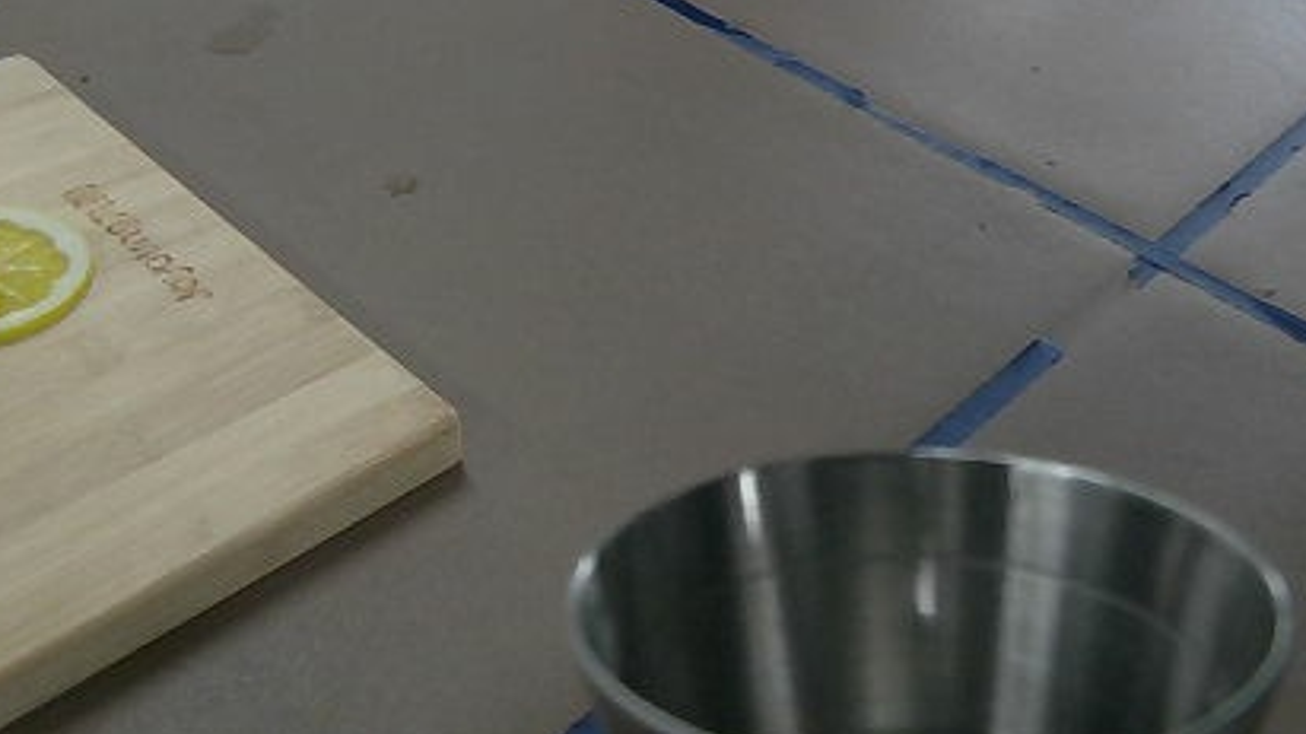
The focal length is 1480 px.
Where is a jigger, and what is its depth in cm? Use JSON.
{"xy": [932, 703], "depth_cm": 18.2}
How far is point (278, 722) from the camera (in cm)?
32.9
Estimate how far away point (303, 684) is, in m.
0.338
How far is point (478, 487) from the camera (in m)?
0.393
